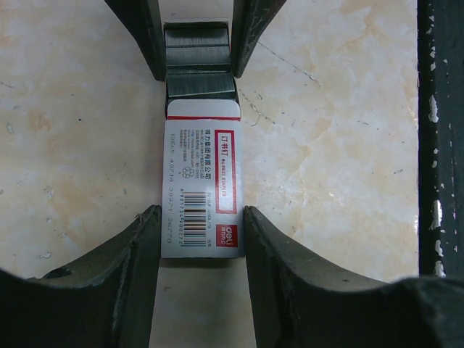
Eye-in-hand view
Prompt: find the forward offset of the small box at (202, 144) from the fingertips along the gripper's axis
I need it in meters. Round it.
Response: 0.03 m.

Prompt: Can you confirm the jaws are lined up with the small box to within 0.0083 m?
[A] Yes [B] No
Response: B

